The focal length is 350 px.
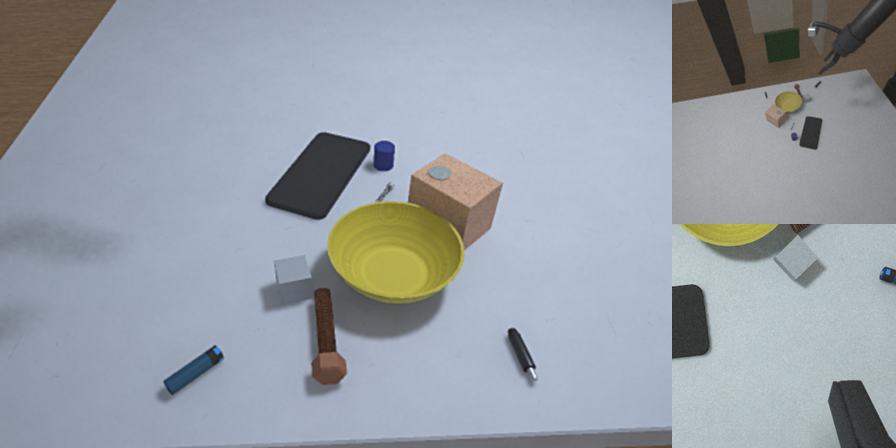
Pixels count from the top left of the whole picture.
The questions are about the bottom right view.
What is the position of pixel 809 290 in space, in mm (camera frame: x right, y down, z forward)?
(27, -49, 381)

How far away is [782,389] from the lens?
39.3 cm

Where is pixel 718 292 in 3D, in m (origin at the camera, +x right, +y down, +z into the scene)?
(-0.071, -0.047, 0.370)

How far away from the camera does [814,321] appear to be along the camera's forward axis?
387 mm

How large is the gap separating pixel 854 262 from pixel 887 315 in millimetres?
69

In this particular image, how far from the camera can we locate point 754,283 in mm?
373

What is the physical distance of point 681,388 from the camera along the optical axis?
1.244ft

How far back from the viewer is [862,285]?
38.7 cm

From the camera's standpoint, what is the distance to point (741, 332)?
379 mm

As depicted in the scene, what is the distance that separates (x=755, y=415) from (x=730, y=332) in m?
0.10

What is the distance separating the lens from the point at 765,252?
1.214ft

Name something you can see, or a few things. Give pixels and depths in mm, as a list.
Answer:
- cube (795,258): 345 mm

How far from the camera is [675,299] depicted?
357mm
